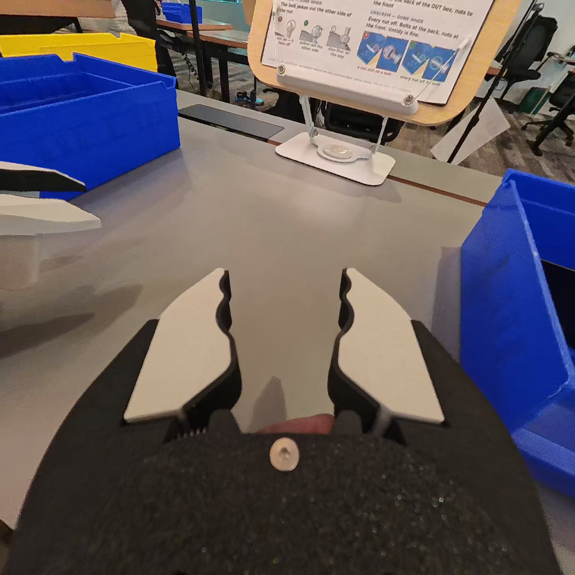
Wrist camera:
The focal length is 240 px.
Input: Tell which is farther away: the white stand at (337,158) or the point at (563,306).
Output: white stand at (337,158)
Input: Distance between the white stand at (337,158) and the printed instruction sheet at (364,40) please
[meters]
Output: 0.171
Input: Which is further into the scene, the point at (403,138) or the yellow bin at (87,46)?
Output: point at (403,138)
